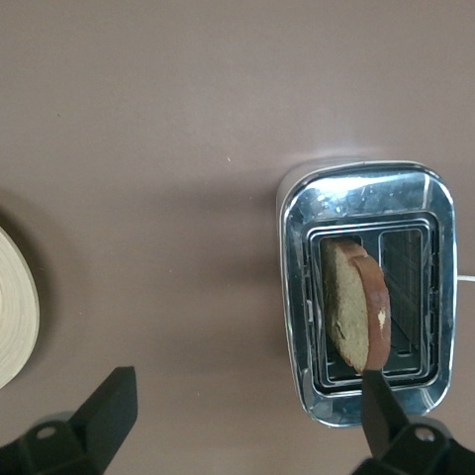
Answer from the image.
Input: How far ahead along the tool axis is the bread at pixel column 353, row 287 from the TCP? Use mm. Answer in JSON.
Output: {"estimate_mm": 143}
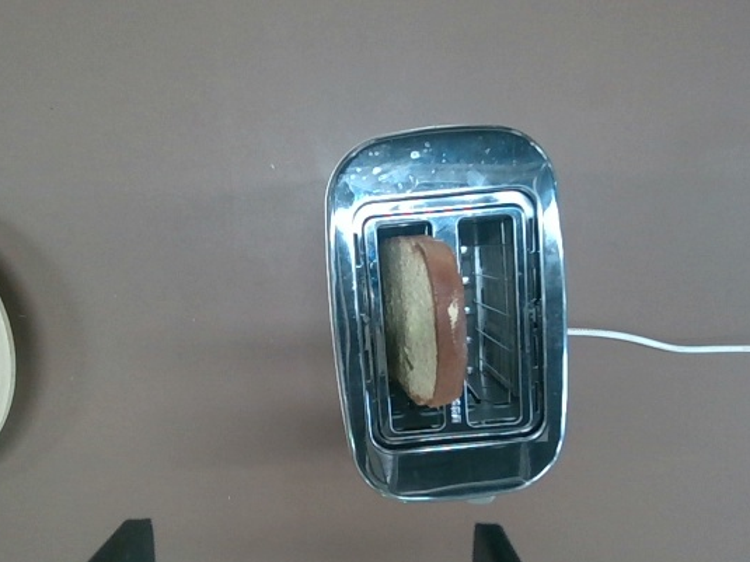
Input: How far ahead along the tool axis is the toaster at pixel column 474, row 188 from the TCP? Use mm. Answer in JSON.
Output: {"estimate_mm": 192}
